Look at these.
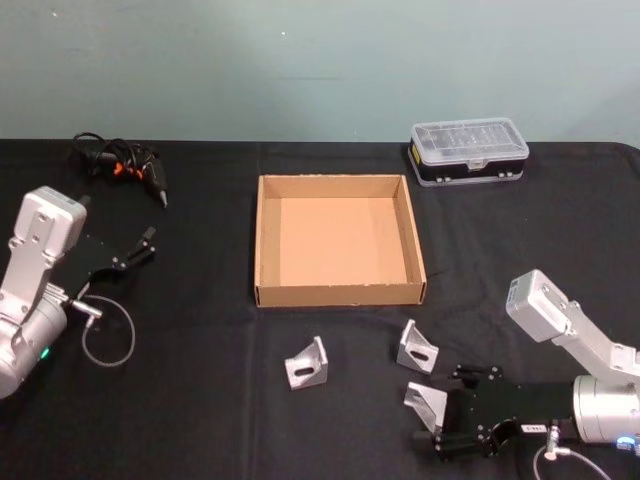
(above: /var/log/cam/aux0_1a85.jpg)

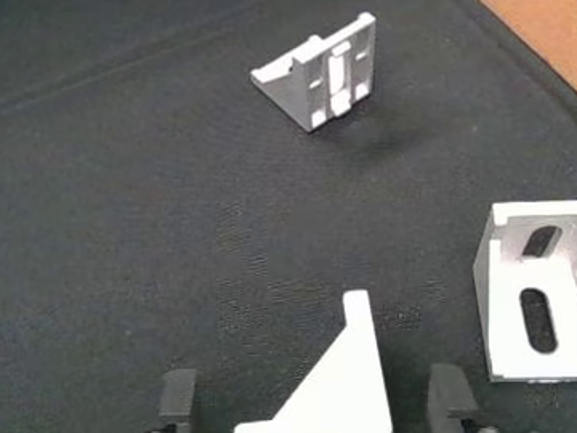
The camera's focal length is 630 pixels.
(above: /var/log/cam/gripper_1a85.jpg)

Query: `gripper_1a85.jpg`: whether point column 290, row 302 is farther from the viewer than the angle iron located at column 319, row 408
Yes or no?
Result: yes
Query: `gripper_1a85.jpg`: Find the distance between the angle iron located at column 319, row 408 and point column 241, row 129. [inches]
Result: 5.2 inches
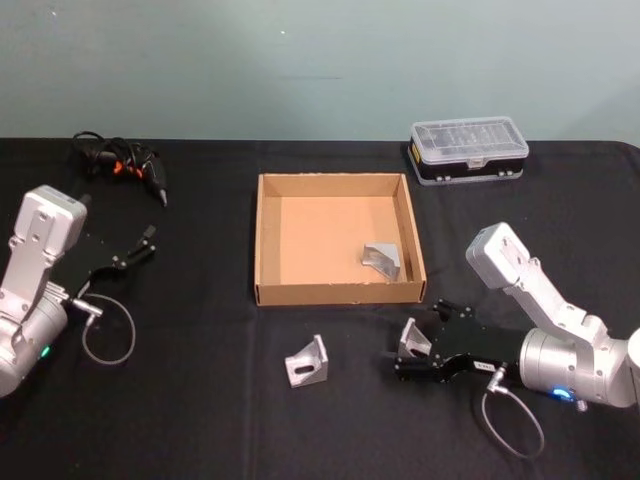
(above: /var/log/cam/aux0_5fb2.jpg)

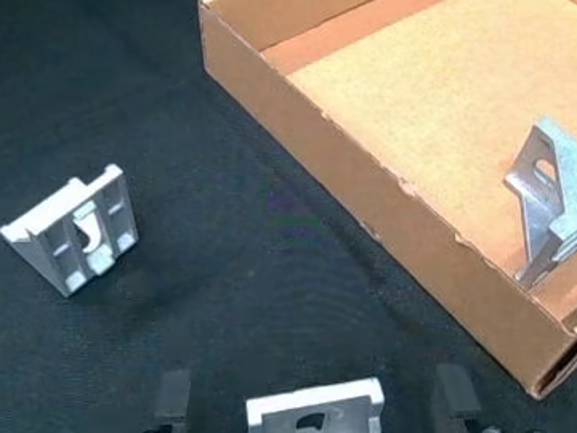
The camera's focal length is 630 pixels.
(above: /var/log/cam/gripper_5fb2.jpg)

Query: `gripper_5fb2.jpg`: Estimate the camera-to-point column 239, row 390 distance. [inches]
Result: 8.1 inches
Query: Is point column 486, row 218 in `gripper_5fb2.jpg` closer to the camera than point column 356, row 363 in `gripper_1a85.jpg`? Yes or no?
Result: no
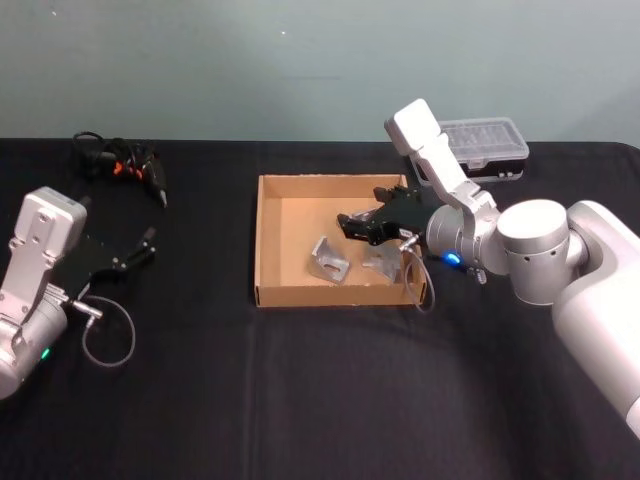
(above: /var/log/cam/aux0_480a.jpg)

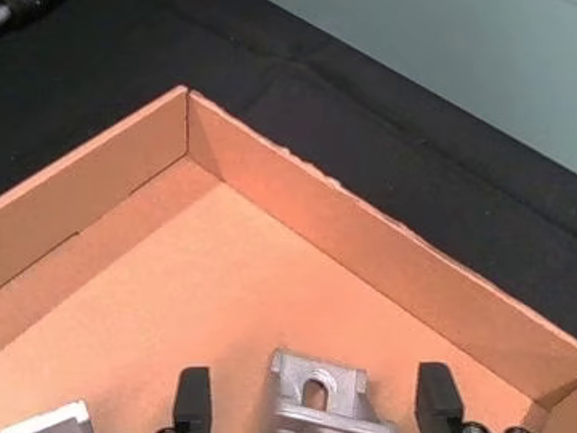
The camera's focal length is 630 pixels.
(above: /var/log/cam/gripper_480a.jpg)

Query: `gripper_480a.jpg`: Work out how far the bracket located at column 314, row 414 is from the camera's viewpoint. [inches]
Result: 7.3 inches
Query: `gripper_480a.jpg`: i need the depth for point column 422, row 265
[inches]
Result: 9.5 inches
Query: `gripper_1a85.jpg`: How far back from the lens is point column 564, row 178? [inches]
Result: 9.3 inches
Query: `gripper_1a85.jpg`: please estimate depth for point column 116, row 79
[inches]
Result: 11.0 inches
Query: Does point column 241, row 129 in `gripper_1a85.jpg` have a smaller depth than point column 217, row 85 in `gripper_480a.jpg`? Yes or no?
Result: yes
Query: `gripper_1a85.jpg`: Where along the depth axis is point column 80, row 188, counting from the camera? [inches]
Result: 9.8 inches
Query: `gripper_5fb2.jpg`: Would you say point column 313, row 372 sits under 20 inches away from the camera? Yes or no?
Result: yes
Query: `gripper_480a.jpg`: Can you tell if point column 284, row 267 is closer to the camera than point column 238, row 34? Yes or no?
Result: yes
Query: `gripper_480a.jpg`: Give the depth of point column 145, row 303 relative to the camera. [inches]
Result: 9.7 inches
